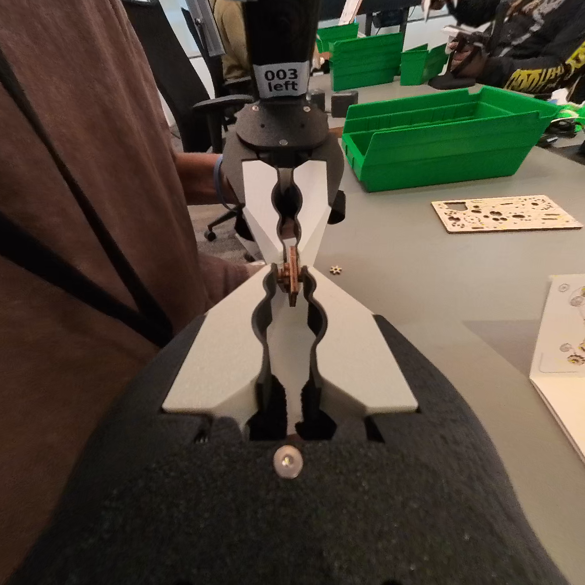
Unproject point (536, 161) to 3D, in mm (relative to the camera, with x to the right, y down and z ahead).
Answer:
(470, -253, 474)

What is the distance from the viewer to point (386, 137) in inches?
15.17

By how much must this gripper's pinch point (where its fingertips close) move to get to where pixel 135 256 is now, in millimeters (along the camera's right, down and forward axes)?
(-114, -12, 28)

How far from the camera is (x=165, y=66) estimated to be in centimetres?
101.5

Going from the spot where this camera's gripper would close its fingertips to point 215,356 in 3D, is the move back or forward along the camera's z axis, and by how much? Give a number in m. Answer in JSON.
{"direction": "back", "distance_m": 0.074}

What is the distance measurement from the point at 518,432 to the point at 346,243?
0.270m

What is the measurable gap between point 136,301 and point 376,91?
4.090 feet

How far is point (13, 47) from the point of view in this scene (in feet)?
0.346

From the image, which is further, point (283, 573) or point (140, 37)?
point (140, 37)

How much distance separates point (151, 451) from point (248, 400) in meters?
0.024

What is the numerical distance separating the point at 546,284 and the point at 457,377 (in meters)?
0.171

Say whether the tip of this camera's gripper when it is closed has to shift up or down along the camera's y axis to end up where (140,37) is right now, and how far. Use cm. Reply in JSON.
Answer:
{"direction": "up", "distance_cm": 94.0}

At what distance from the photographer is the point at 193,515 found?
1.68 inches

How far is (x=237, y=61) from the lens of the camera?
1544mm

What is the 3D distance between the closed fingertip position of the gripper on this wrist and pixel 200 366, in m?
0.090

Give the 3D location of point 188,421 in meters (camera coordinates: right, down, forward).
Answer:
(-0.026, 0.032, 0.061)

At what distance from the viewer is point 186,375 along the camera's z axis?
0.072 metres

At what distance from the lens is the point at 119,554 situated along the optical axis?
3.9 cm

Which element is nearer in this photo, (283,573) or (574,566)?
(283,573)

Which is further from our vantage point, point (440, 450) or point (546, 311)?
point (546, 311)

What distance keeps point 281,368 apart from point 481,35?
1.263 m

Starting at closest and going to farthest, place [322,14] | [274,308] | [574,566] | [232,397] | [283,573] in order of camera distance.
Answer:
1. [283,573]
2. [232,397]
3. [574,566]
4. [274,308]
5. [322,14]

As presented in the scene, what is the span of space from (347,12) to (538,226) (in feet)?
6.063

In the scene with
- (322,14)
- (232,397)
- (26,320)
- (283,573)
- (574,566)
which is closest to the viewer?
(283,573)

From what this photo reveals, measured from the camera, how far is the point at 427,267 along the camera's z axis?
31.4 centimetres

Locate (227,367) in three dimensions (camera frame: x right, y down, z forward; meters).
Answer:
(-0.020, 0.023, 0.074)

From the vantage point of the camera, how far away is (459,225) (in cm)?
36.0
